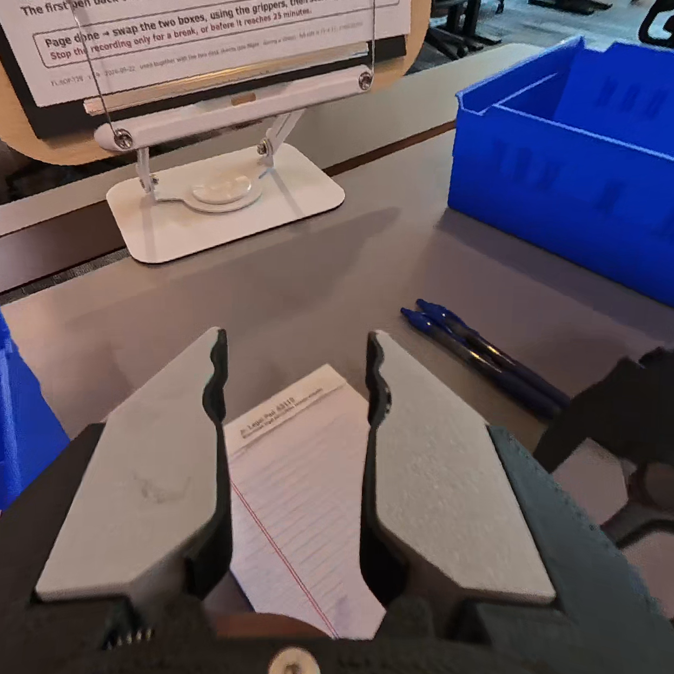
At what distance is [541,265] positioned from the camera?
0.40 meters

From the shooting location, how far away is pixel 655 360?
170mm

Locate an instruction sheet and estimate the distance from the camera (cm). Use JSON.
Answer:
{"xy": [212, 16], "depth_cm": 29.8}

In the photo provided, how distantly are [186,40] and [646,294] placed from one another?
386mm

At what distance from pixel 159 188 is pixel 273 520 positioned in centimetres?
39.0

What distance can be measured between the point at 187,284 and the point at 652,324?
0.37 meters

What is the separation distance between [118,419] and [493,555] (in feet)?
0.25

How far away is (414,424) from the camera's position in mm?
93

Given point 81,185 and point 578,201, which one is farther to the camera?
point 81,185

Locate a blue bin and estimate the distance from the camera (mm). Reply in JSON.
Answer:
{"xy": [633, 168], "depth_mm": 328}

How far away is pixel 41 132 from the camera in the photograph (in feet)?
0.90

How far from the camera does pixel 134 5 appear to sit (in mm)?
273

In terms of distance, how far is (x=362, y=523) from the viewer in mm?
75

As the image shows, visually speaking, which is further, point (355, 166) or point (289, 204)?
point (355, 166)

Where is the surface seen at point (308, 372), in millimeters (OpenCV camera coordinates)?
(-22, 27, 310)

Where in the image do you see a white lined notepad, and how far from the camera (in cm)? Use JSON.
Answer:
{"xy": [299, 483], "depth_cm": 25.2}

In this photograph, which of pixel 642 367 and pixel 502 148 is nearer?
pixel 642 367

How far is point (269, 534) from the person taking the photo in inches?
9.04

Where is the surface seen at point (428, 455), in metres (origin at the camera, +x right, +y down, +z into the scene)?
(0.017, 0.024, 0.085)

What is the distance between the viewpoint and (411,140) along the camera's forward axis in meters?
0.57
